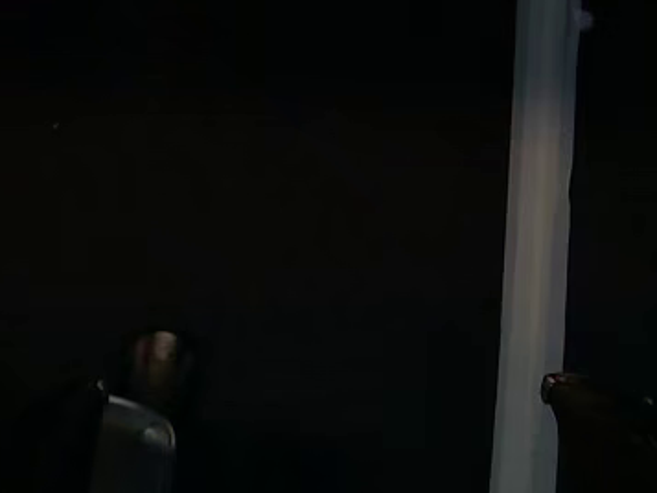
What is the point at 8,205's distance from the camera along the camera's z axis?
63.1 cm

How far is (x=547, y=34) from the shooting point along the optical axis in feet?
2.310

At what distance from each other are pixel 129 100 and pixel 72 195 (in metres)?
0.098

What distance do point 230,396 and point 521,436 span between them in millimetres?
276

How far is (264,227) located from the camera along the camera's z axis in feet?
2.188

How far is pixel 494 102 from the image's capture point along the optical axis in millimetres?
697

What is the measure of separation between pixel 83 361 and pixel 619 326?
1.622ft

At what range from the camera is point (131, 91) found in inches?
25.63

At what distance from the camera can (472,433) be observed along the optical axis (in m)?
0.697

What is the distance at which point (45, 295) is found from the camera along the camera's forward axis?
2.071 ft

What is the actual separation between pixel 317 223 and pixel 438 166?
0.122 m

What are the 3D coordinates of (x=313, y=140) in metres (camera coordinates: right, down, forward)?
(-0.014, -0.094, 0.673)

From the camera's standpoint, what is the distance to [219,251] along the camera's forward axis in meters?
0.661

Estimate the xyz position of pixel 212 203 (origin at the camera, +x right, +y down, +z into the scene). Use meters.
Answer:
(-0.104, -0.038, 0.660)

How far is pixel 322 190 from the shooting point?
26.54 inches

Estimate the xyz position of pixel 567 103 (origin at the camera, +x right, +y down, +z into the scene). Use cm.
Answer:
(21.7, -12.9, 70.7)

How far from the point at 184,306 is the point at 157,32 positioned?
9.58 inches

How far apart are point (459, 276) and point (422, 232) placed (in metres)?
0.053
